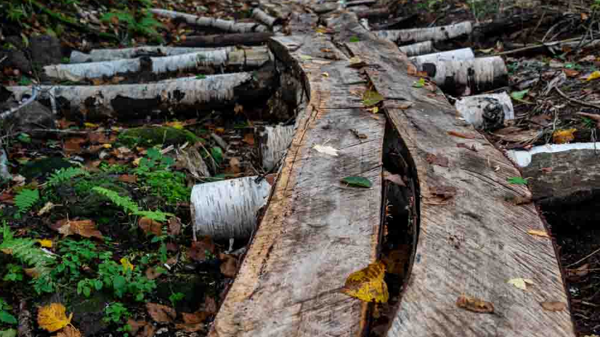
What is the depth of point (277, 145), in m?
3.121
